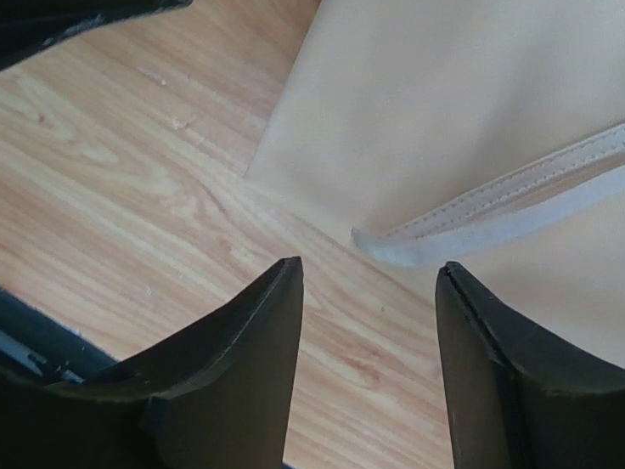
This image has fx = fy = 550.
* **the surface at (421, 48) camera range (meters):** 0.170
* **camera range to the surface at (505, 55) (meters):** 0.163
* **distance camera to the surface at (8, 176) (meters):** 0.235
* **the surface at (65, 23) camera range (meters):** 0.118
